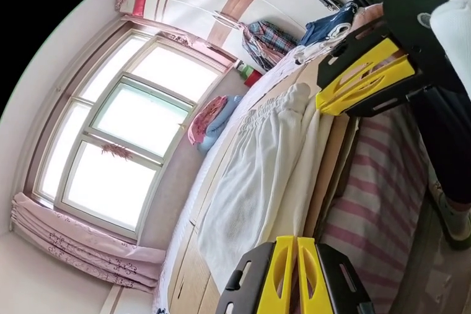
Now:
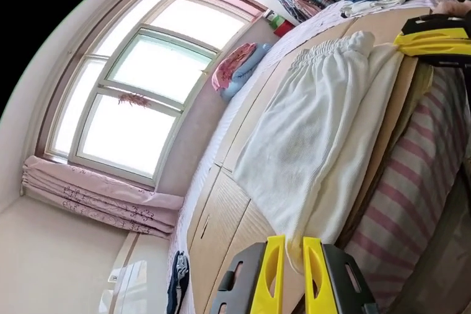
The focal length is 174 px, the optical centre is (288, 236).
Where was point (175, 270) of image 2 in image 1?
out of view
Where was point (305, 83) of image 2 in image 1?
[250, 149]
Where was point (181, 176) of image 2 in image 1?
[163, 229]
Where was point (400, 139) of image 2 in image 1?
[337, 200]
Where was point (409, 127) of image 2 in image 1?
[346, 186]
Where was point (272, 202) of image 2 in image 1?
[223, 276]
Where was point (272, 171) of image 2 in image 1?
[221, 245]
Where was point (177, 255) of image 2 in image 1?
[158, 313]
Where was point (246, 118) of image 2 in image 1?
[214, 177]
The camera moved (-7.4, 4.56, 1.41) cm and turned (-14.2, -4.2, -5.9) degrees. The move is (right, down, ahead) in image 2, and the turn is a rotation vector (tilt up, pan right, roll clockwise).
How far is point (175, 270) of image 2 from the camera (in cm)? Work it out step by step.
Match in image 1: out of view, so can't triangulate
Estimated depth ~ 91.5 cm
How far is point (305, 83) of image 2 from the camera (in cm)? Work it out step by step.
Match in image 1: (250, 149)
Lens distortion: too large to triangulate
Estimated depth ~ 29.4 cm
